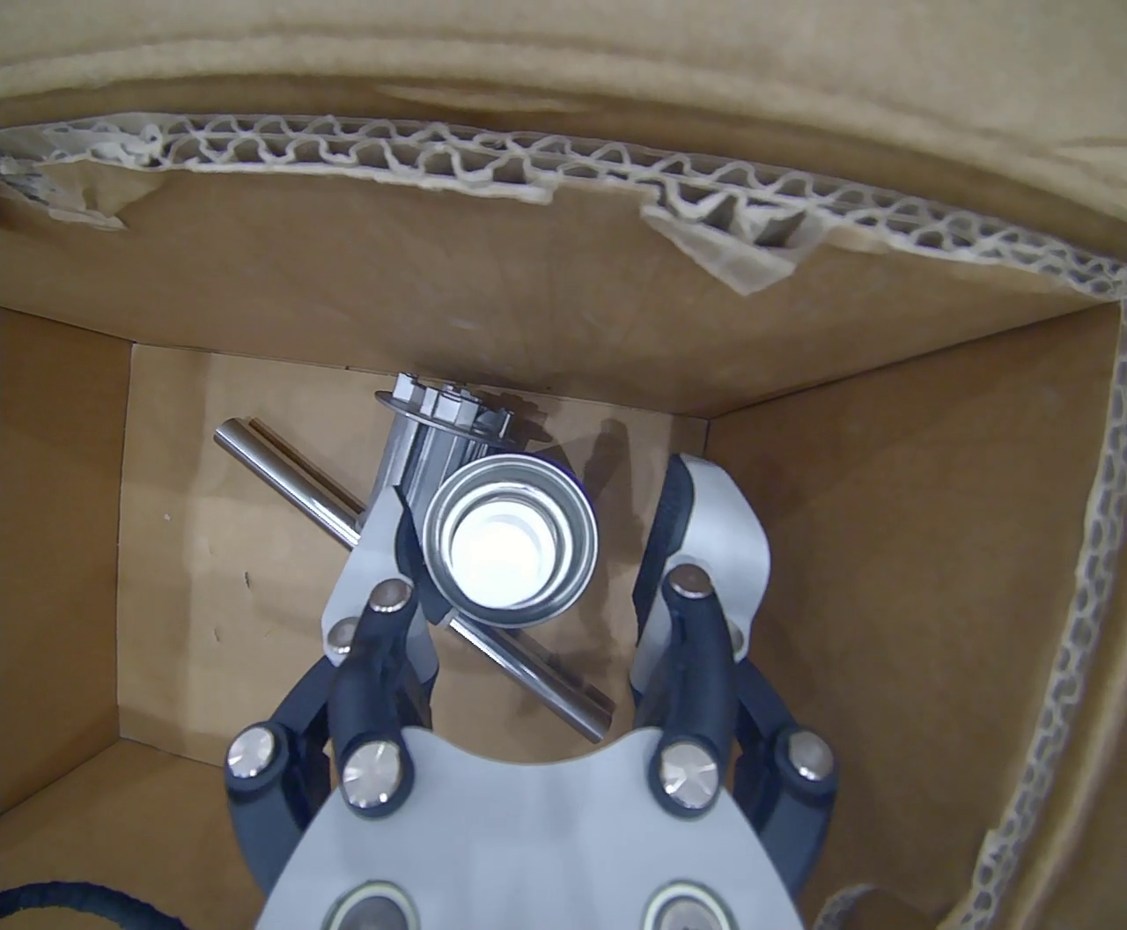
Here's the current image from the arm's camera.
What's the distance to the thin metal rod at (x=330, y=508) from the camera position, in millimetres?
The distance between the lens and the thin metal rod at (x=330, y=508) is 193 millimetres.
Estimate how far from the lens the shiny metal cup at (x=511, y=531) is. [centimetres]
In this image, the depth of the shiny metal cup at (x=511, y=531) is roughly 9.7 centimetres.
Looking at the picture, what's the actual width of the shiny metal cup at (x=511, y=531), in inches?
The shiny metal cup at (x=511, y=531) is roughly 1.6 inches across.
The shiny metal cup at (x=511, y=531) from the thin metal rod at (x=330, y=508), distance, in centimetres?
The shiny metal cup at (x=511, y=531) and the thin metal rod at (x=330, y=508) sit about 13.1 centimetres from each other.
